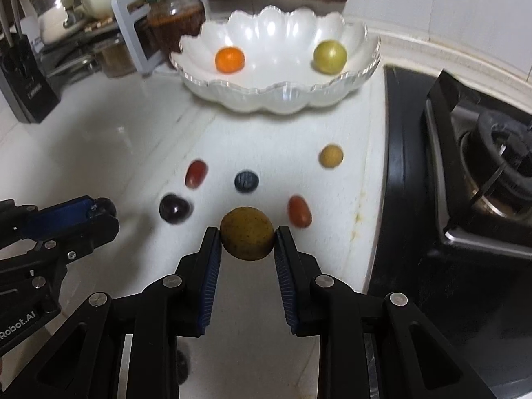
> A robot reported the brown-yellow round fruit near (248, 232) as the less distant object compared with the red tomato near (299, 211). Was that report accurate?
yes
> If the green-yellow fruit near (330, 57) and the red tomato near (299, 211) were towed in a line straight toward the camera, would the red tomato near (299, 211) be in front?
yes
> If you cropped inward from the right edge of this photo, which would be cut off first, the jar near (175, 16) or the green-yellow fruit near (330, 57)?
the green-yellow fruit
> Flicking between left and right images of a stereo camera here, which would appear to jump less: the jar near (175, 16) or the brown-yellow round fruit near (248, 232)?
the jar
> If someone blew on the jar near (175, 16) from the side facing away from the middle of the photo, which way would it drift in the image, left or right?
right
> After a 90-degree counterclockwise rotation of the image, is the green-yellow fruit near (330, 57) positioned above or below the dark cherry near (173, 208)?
above
